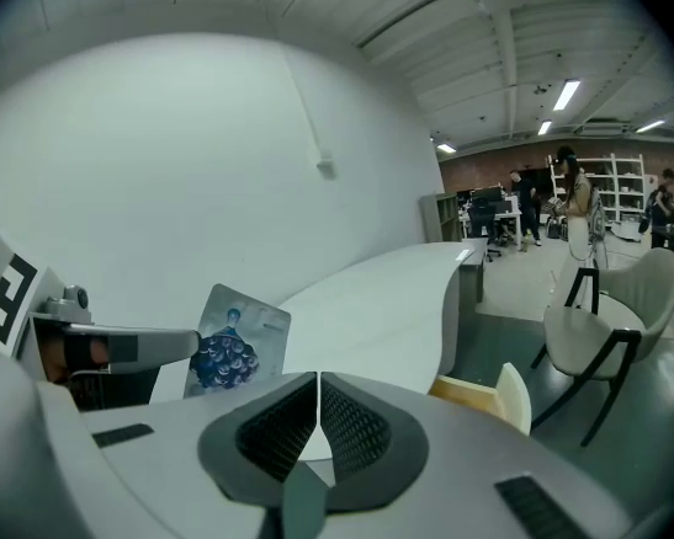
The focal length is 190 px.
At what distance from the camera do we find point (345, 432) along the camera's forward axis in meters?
0.07

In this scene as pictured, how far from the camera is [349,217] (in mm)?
1000

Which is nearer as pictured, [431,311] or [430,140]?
[431,311]

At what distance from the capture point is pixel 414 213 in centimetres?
152.6

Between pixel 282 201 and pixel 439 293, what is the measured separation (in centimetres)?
66.9

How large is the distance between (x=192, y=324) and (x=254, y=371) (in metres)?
0.53

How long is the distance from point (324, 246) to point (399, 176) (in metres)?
0.96

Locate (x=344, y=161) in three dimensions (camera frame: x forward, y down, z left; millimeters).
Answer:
(971, -600, -48)

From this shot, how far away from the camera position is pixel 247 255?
2.129 feet

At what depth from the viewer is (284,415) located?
0.07 metres

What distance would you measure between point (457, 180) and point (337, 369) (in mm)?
6211

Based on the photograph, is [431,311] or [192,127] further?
[192,127]

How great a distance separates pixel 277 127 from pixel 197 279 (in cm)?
72.7

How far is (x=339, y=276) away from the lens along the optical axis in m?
0.87

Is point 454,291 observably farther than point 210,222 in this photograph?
Yes

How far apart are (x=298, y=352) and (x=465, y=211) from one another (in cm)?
434.8

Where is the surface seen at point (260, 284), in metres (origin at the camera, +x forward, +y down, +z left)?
(0.683, 0.058, 0.294)

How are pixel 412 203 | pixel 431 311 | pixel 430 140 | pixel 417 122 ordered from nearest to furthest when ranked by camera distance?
pixel 431 311
pixel 412 203
pixel 417 122
pixel 430 140

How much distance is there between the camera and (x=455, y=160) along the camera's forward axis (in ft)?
14.81

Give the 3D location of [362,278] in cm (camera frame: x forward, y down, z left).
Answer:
(76.6, 3.8, -10.6)

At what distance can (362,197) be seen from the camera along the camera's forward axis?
107.4 centimetres

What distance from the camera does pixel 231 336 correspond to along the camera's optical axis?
16.0 cm

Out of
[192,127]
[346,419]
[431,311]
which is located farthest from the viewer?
[192,127]
